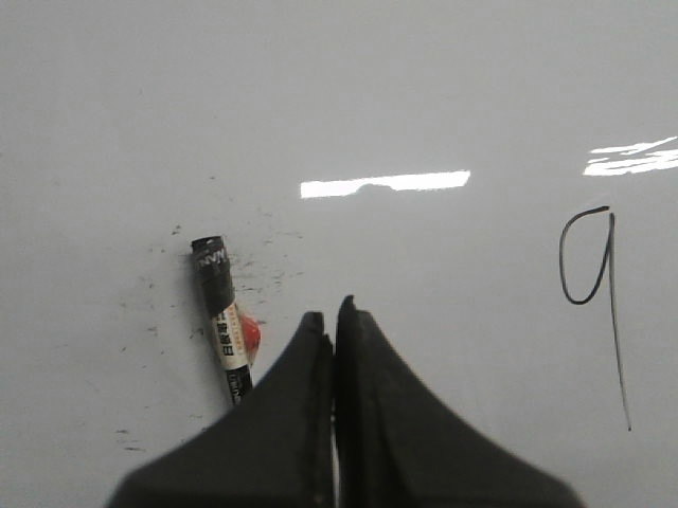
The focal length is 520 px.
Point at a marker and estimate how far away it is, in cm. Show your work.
Pixel: (210, 258)
Endpoints: (211, 323), (238, 316)
Size in the image = √((238 - 211)² + (323 - 316)²) = 28 px
True size ≈ 1.6 cm
Depth = focal length · true size / size in the image = 520 · 1.6 / 28 = 29.7 cm
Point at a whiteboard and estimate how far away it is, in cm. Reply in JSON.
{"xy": [165, 124], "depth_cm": 33.4}
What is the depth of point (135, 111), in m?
0.332
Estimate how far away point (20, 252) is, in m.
0.325
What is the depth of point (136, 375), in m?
0.335
